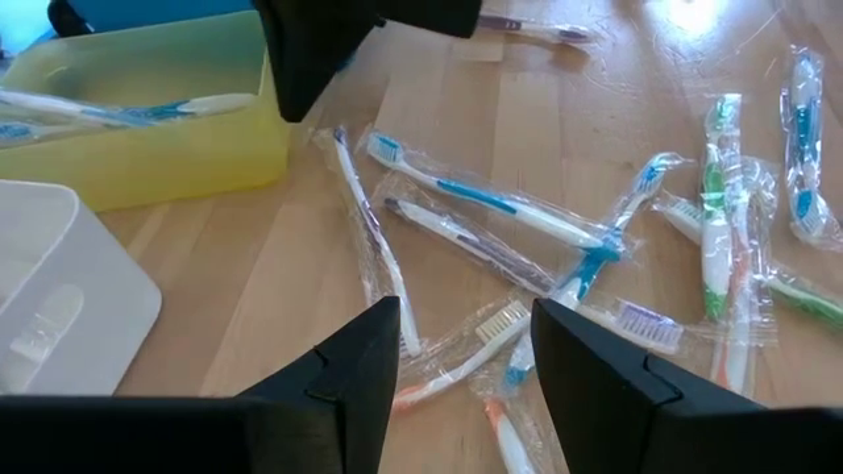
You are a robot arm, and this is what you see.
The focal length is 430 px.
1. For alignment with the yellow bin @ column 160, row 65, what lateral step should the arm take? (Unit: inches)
8.7 inches to the left or so.
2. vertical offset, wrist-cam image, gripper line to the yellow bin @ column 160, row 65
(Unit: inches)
That's 2.9 inches up, gripper frame.
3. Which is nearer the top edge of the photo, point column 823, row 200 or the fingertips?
Point column 823, row 200 is closer to the top edge than the fingertips.
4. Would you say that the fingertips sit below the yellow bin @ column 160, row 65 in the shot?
Yes.
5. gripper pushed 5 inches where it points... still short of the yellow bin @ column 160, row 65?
Yes.
